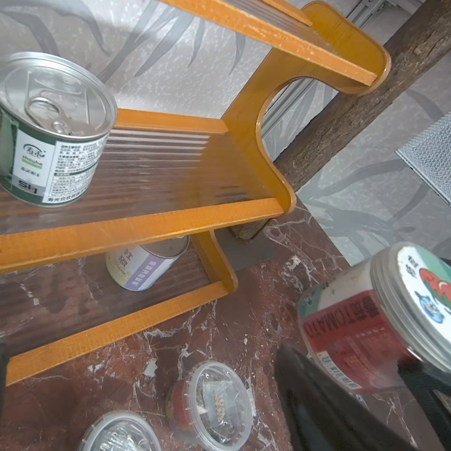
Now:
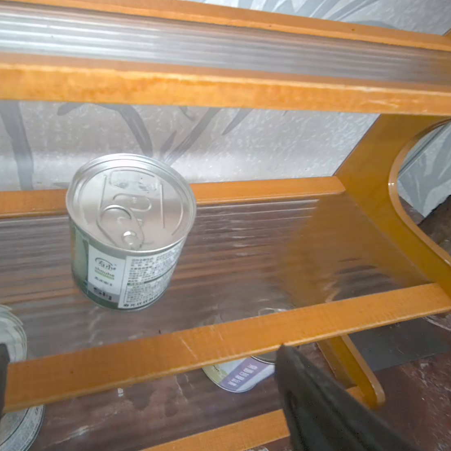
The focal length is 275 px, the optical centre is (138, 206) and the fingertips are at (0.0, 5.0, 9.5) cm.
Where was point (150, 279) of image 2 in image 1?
[75, 171]
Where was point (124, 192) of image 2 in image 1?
[50, 89]
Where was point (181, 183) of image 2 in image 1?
[102, 91]
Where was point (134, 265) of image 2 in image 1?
[63, 152]
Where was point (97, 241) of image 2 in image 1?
[28, 124]
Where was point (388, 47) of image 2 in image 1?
[266, 4]
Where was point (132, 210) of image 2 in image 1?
[59, 105]
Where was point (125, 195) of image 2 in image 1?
[51, 92]
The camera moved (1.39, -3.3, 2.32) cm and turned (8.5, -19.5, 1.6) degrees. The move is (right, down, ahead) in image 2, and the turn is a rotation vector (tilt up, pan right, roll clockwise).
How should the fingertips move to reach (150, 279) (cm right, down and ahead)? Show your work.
Match in image 1: (75, 171)
Lens distortion: small, but non-square pixels can throw off triangulation
Depth ~ 16.0 cm
Right of the camera ~ 0.7 cm
Down from the camera ~ 4.0 cm
From the fingertips = (right, down, depth) - fingertips = (0.7, 4.0, 16.0) - (0.0, 5.0, 9.5) = (0.7, -1.0, 6.5) cm
If I closed now, would that point be between the fingertips? no
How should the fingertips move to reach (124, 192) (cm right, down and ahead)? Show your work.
Match in image 1: (50, 89)
Lens distortion: small, but non-square pixels can throw off triangulation
Depth ~ 16.3 cm
Right of the camera = (x - centre x) * depth / focal length = (124 - 138) * 16.3 / 275 = -0.8 cm
Down from the camera = (y - centre y) * depth / focal length = (192 - 206) * 16.3 / 275 = -0.8 cm
From the fingertips = (right, down, depth) - fingertips = (-0.8, -0.8, 16.3) - (0.0, 5.0, 9.5) = (-0.8, -5.8, 6.8) cm
If I closed now, would that point be between the fingertips? no
